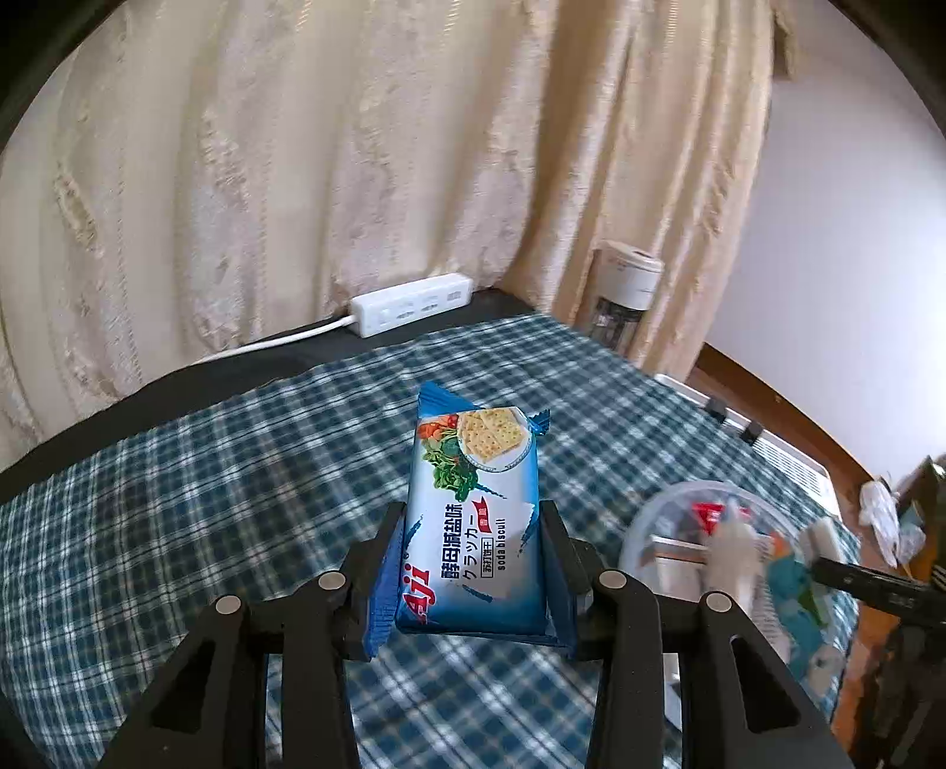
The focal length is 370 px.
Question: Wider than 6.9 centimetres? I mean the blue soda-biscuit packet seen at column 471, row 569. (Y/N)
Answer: N.

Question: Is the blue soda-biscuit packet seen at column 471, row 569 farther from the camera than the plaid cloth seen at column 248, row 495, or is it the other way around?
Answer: The plaid cloth.

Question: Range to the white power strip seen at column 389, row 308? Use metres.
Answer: ~0.428 metres.

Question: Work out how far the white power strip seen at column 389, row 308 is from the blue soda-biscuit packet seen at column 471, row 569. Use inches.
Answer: ~15.2 inches.

